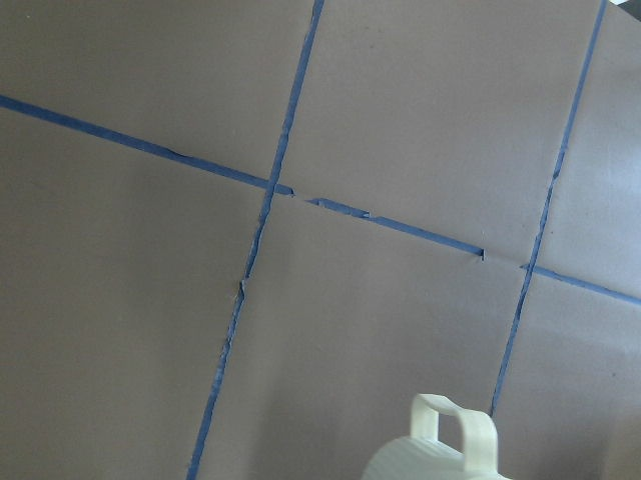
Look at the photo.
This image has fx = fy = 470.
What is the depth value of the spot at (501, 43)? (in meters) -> It's roughly 0.609 meters from the lens.
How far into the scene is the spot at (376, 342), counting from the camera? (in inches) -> It's 22.4 inches away.
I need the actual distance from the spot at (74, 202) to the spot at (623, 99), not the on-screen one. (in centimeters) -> Around 76.3 centimeters.
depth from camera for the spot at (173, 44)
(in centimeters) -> 45.6 centimeters or so.
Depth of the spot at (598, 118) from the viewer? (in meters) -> Around 0.688 meters.
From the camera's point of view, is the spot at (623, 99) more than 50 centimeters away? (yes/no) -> Yes.
